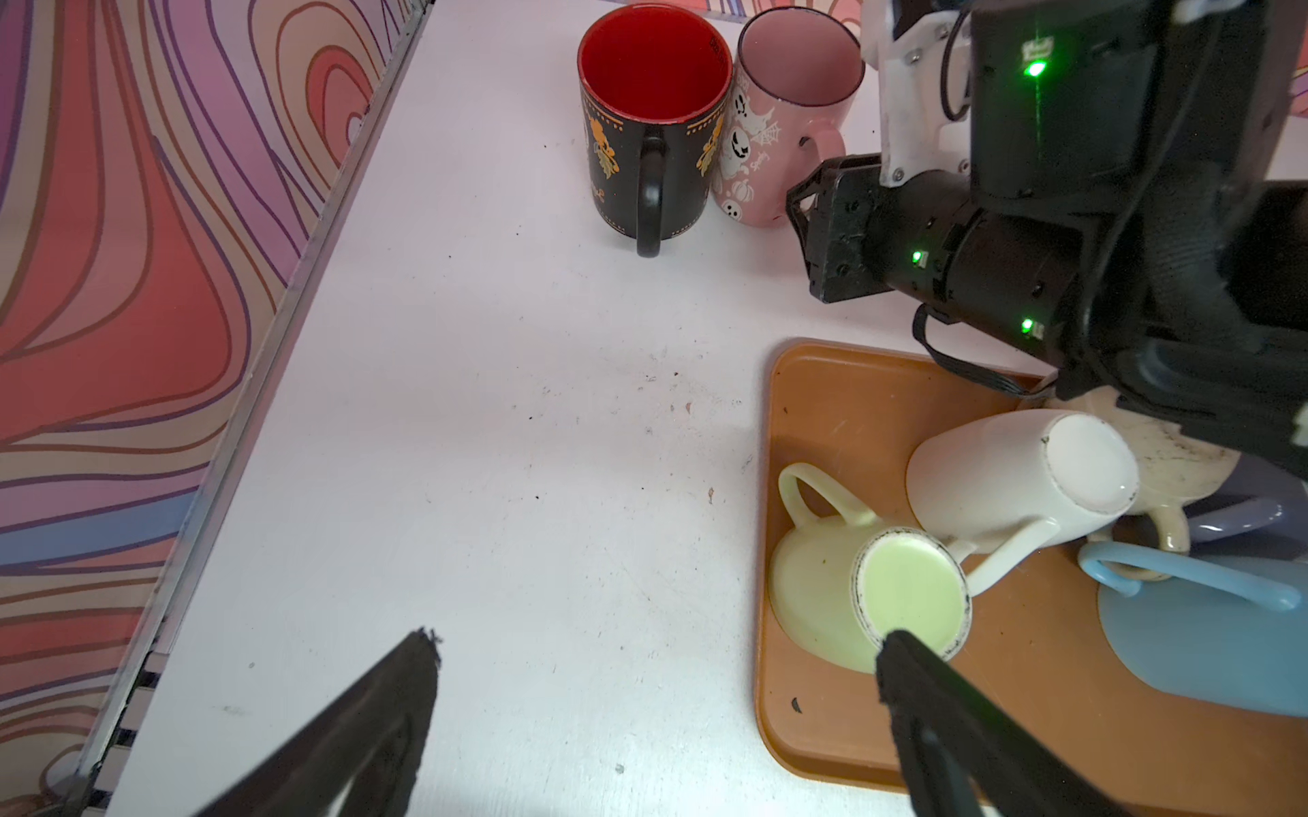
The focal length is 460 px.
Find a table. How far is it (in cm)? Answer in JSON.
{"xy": [495, 423], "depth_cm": 33.5}
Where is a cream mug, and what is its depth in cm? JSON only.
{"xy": [1182, 459], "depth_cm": 26.4}
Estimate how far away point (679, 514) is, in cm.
32.3
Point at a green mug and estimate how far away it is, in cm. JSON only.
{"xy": [848, 586], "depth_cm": 21.7}
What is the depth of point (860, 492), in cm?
33.2
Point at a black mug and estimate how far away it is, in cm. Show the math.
Pixel: (652, 141)
Endpoints: (586, 136), (722, 121)
Apparent size = sqrt((722 - 586)^2 + (136 - 121)^2) = 137 px
Actual size: about 9.2 cm
Depth = focal length * actual size / apparent size = 460 * 9.2 / 137 = 30.9 cm
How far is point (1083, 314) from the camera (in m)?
0.165
